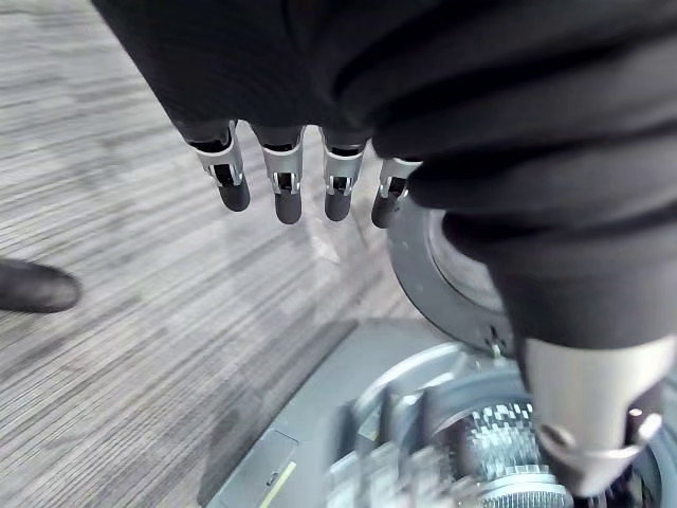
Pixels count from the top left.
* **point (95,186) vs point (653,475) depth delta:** 16.1 centimeters
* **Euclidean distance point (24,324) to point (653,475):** 75.3 centimeters
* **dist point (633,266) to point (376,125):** 8.1 centimeters
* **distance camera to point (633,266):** 8.7 centimeters
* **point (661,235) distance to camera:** 8.0 centimeters
